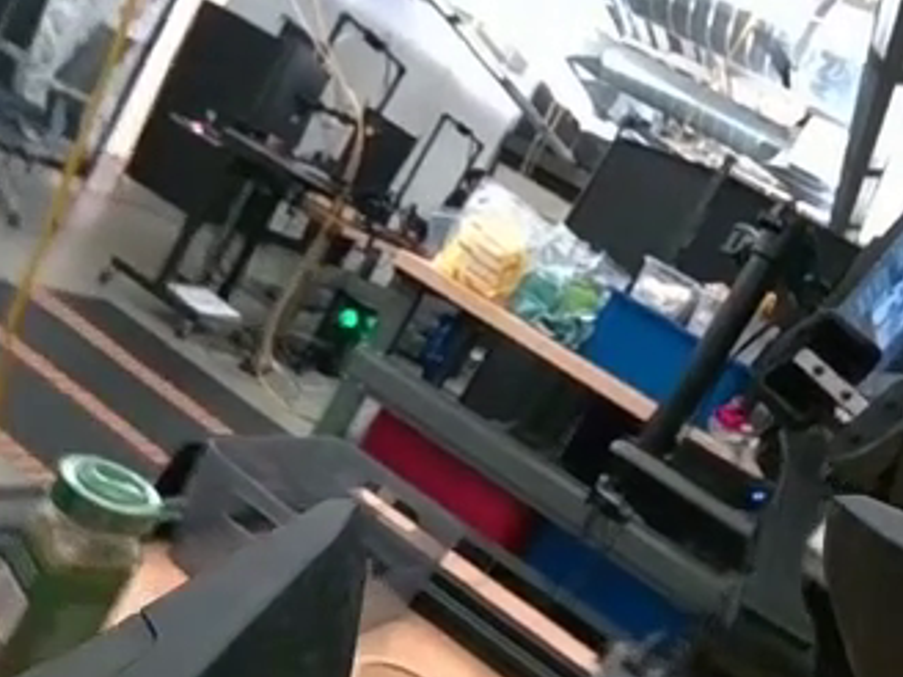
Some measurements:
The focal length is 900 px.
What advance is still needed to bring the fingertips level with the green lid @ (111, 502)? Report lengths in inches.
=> Approximately 9.6 in
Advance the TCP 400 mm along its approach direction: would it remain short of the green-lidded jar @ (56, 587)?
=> No
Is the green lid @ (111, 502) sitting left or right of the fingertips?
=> Left
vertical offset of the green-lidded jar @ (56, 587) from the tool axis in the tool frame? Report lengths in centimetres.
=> Down: 14.9 cm
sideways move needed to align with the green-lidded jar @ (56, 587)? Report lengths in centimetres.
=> Left: 19.7 cm
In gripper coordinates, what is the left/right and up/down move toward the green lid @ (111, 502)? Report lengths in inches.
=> Left: 7.0 in and down: 4.7 in
